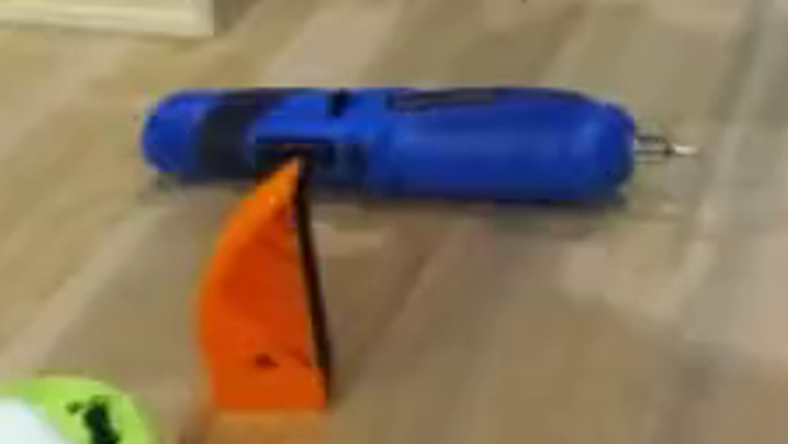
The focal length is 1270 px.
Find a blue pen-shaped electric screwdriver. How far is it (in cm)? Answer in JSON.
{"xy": [530, 145], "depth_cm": 48.2}
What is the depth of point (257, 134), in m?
0.530
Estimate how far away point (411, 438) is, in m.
0.415
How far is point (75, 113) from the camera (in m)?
0.642
